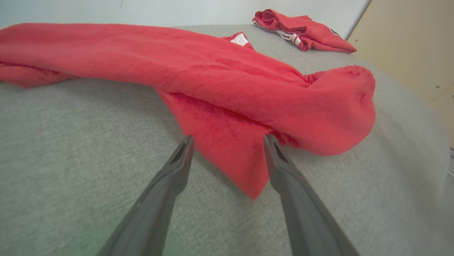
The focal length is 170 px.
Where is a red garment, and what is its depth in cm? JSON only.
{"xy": [298, 29], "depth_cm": 32.8}
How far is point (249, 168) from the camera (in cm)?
12.3
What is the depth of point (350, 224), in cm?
13.8
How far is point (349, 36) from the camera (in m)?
1.083
